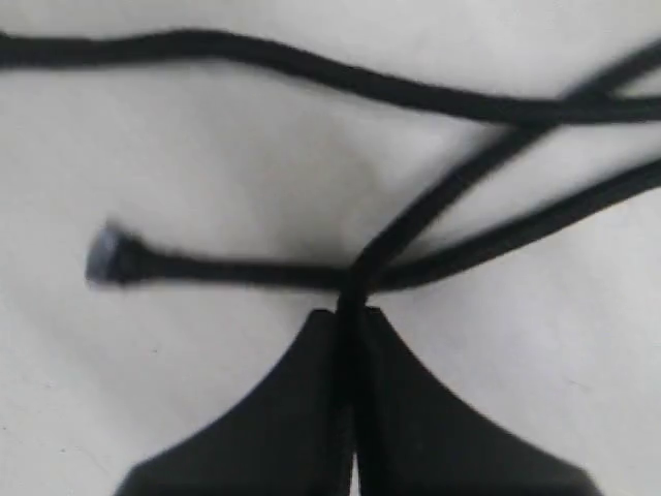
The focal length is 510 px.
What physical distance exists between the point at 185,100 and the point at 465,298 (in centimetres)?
9.3

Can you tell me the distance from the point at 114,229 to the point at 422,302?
0.088m

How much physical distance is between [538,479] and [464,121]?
0.095m

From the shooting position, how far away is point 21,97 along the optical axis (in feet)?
0.430

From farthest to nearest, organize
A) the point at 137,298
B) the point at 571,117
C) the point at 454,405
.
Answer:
1. the point at 137,298
2. the point at 571,117
3. the point at 454,405

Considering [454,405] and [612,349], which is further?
[612,349]

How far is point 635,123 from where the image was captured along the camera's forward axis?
0.125m

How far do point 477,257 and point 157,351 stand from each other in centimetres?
9.6

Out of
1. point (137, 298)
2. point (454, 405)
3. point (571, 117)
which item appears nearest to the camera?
point (454, 405)

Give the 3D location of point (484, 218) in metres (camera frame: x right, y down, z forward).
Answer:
(0.042, -0.003, 0.138)

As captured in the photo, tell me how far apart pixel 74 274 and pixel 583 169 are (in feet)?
0.463

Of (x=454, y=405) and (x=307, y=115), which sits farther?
(x=307, y=115)

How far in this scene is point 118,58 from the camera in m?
0.126

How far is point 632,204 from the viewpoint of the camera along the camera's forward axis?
136 mm

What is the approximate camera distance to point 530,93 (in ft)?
0.422

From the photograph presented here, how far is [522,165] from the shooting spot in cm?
13.4

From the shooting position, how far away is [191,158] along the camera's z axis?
0.442ft

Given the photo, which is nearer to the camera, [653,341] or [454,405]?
[454,405]

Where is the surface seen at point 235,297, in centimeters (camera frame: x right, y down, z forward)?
(-2.7, 2.0, 14.6)

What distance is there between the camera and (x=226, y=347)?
0.494 ft

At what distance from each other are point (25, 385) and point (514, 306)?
147 mm

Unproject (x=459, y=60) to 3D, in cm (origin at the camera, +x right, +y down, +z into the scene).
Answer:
(3.2, -4.2, 12.6)

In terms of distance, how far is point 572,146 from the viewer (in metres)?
0.132
